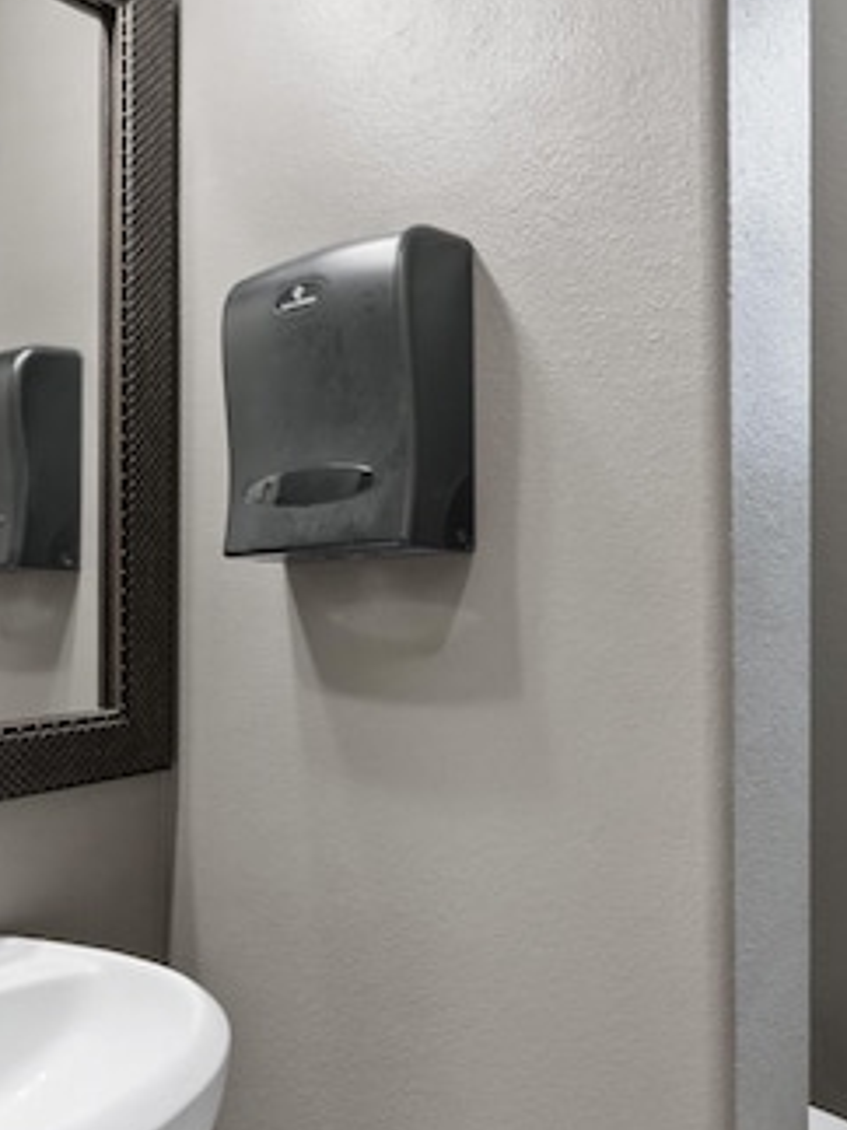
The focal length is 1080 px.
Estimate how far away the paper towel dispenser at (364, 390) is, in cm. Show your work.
Endpoints: (353, 242), (351, 555)
Physical size ≈ 31.3 cm
Size in pixels = √((353 - 351)² + (555 - 242)²) = 313 px
Depth = focal length × physical size / size in pixels = 1080 × 31.3 / 313 = 108.0 cm
